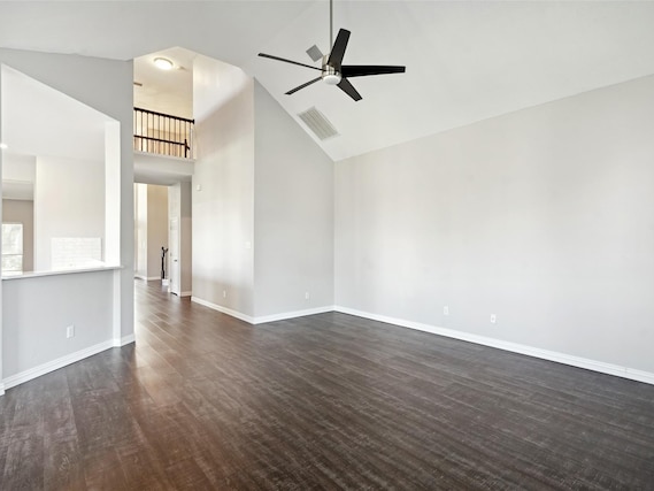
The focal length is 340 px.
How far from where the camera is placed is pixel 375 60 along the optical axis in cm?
437

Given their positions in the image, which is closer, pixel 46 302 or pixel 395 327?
pixel 46 302

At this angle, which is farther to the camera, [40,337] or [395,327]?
[395,327]

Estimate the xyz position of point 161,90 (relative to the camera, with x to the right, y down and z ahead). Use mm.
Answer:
(-4270, -4024, 9079)

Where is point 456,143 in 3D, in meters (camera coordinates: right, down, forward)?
(1.84, -1.44, 4.75)

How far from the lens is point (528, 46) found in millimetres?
3399

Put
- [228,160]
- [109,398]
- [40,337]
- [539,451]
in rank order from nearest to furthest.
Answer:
[539,451]
[109,398]
[40,337]
[228,160]

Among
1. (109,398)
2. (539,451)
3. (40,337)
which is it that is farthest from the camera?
(40,337)

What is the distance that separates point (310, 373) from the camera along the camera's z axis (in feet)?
11.8

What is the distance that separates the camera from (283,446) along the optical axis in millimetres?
2309

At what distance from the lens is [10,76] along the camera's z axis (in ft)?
11.0

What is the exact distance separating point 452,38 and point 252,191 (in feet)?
11.8

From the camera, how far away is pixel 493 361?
3857 millimetres

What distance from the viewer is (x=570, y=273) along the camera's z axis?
3692mm

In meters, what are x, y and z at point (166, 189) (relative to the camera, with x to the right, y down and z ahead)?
(-5.56, -1.95, 12.14)

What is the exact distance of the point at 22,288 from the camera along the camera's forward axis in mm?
3457

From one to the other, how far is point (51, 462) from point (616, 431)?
3.81m

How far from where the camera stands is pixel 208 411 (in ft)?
9.22

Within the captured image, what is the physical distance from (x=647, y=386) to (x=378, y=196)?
4.17 meters

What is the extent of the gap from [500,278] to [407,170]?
7.21 ft

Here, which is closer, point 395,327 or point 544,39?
point 544,39

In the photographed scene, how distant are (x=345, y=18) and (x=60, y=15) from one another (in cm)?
281

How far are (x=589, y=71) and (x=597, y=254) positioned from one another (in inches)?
74.2
